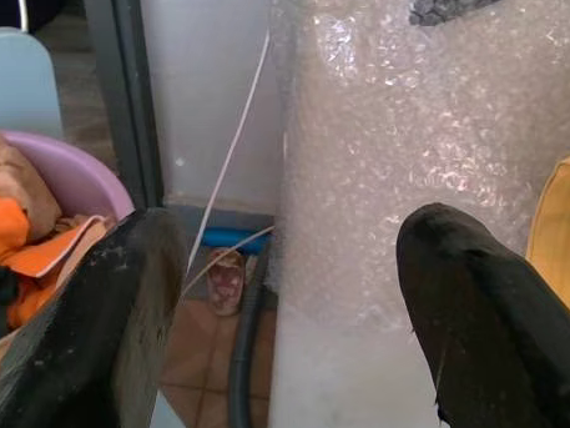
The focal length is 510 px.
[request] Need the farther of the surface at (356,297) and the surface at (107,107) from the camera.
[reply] the surface at (107,107)
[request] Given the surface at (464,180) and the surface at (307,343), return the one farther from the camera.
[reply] the surface at (307,343)
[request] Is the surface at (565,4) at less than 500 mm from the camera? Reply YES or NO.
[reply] YES
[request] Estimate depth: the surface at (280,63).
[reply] about 370 mm
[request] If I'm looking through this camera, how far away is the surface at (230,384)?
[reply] about 924 mm
